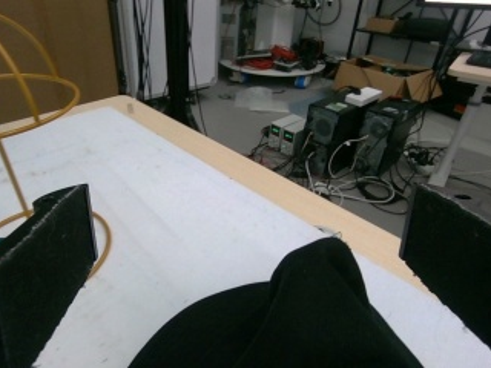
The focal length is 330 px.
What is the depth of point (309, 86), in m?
2.977
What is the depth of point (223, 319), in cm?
29.3
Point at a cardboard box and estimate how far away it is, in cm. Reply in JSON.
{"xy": [402, 80], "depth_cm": 219.4}
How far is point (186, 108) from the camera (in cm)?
164.6
